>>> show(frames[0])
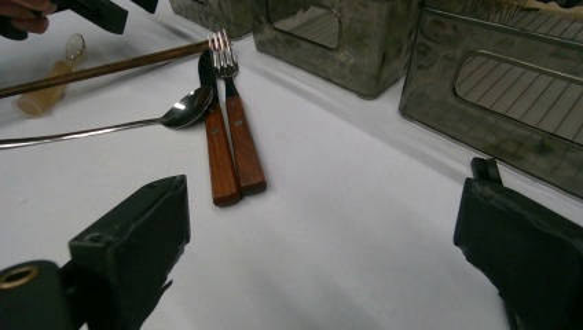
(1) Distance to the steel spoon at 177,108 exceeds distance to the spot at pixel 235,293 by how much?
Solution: Roughly 8.9 centimetres.
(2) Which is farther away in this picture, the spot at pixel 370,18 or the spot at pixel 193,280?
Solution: The spot at pixel 370,18.
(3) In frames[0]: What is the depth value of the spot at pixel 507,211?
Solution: Roughly 7.1 centimetres.
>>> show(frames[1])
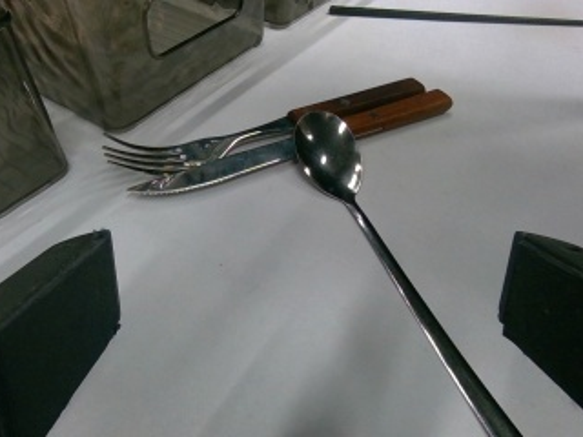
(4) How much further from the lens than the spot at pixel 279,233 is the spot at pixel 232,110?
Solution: Roughly 5.8 centimetres.
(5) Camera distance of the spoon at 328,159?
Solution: Roughly 20.4 centimetres.
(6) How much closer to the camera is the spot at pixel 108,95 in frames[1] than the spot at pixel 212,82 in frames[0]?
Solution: 6.3 centimetres.
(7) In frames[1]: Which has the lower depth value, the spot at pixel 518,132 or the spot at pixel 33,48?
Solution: The spot at pixel 33,48.
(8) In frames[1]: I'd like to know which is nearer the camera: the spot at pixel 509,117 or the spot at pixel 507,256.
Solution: The spot at pixel 507,256.
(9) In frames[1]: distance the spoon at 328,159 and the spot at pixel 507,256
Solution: Roughly 9.7 centimetres.
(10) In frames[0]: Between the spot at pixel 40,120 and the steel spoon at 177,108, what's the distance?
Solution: Roughly 13.7 centimetres.
